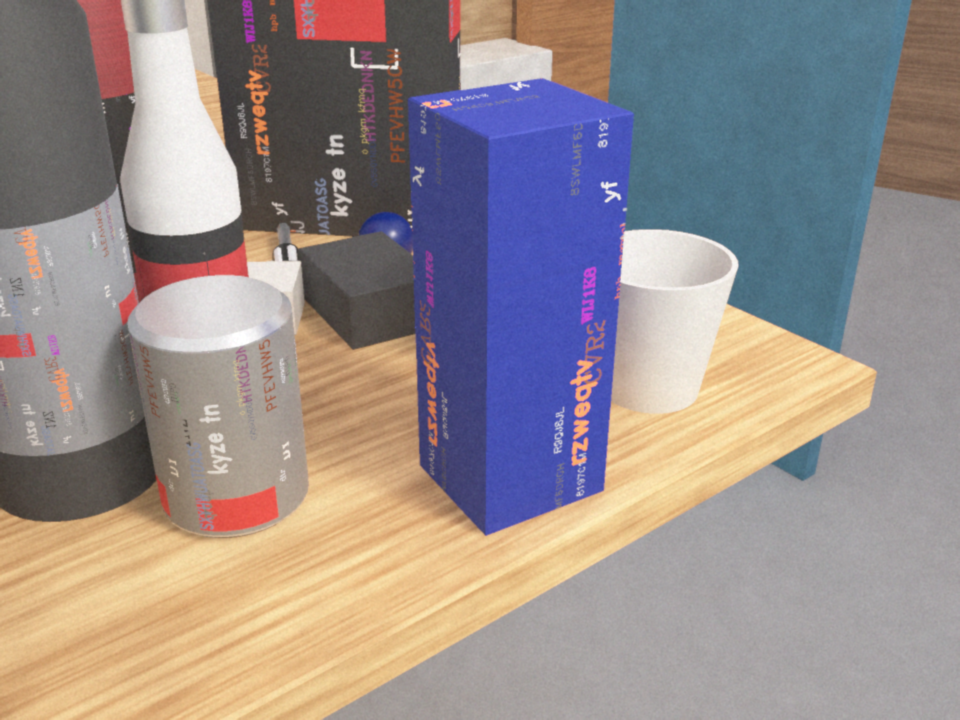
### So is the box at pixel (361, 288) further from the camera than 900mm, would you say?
no

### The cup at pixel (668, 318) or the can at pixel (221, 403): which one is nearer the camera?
the can

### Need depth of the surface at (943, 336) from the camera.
roughly 2469mm

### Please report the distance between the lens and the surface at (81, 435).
roughly 484mm

